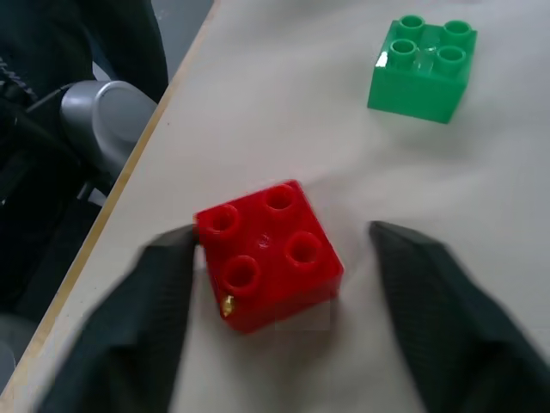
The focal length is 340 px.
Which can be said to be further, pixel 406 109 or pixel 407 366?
pixel 406 109

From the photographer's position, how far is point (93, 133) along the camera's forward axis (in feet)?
0.95

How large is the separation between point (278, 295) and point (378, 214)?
0.171 feet

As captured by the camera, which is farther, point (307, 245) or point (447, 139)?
point (447, 139)

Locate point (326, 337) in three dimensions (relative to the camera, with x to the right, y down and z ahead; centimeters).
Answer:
(1.5, 3.6, 9.3)

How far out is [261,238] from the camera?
3.56 inches

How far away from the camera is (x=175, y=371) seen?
7.9 centimetres

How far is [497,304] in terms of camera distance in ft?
0.21

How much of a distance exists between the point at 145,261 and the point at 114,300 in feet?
0.04

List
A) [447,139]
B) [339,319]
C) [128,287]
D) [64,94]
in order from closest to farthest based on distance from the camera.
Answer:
[128,287] < [339,319] < [447,139] < [64,94]

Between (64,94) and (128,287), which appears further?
(64,94)

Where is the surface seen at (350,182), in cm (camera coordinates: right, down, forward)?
(2.9, -0.8, 12.5)

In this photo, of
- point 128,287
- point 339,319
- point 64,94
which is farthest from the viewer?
point 64,94

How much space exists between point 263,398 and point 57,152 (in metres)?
0.28

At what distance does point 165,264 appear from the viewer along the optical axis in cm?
7.7

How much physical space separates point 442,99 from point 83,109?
11.07 inches

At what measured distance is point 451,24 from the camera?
12.8 centimetres

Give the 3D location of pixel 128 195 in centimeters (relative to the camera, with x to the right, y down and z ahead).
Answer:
(-5.3, -0.4, 12.7)

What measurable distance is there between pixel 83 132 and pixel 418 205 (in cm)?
28.4

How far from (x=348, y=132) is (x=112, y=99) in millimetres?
246

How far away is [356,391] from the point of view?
0.09 m

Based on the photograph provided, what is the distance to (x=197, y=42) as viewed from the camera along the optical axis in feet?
0.59

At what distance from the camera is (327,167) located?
0.13 meters
